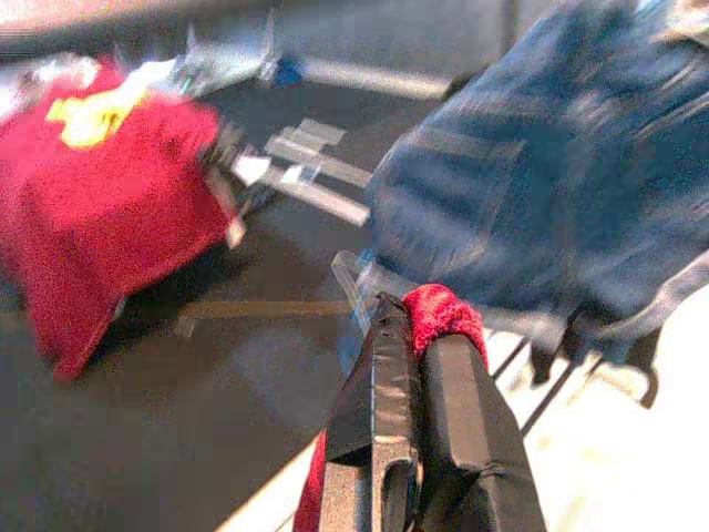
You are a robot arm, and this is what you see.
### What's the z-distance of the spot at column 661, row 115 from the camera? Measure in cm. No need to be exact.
Roughly 31 centimetres from the viewpoint.

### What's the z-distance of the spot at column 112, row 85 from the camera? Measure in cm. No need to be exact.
Roughly 133 centimetres from the viewpoint.

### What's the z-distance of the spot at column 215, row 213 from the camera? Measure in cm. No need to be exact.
Roughly 121 centimetres from the viewpoint.

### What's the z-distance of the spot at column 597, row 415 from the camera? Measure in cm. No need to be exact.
Roughly 96 centimetres from the viewpoint.

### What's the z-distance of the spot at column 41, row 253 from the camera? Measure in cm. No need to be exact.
Roughly 106 centimetres from the viewpoint.

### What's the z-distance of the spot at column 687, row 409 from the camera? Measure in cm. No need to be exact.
Roughly 96 centimetres from the viewpoint.

